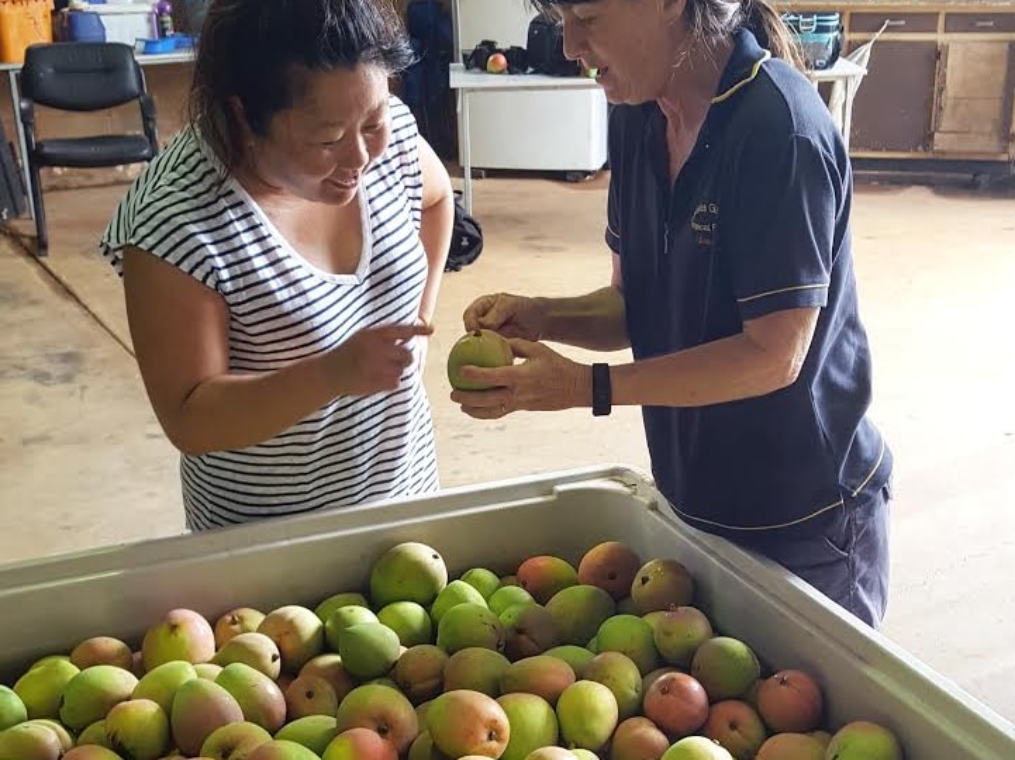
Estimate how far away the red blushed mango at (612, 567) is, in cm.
142.5
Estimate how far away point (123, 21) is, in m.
6.430
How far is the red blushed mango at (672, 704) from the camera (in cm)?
119.8
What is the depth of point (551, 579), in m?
1.437
